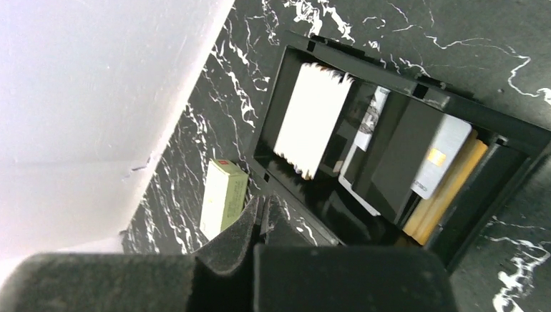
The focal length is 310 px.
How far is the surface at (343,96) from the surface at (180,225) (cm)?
Approx. 46.9 centimetres.
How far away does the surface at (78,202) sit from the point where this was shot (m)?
Approx. 0.703 metres.
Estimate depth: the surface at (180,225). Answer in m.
Approx. 0.595 metres.
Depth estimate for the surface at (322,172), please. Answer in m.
Approx. 0.259 metres.
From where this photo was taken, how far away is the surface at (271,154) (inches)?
Approx. 11.2 inches.
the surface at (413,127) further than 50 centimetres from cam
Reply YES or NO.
NO.
